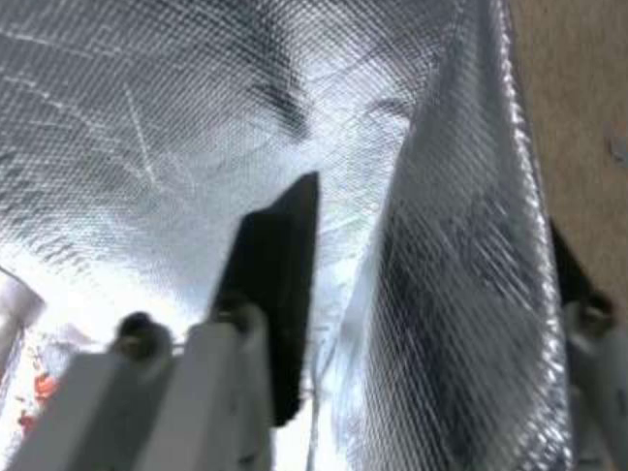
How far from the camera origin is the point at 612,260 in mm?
386

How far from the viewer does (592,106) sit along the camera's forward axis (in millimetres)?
443

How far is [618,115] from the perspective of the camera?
445 mm

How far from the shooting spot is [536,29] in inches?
18.45

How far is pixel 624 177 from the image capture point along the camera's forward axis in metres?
0.418

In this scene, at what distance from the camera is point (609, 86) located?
1.498 feet
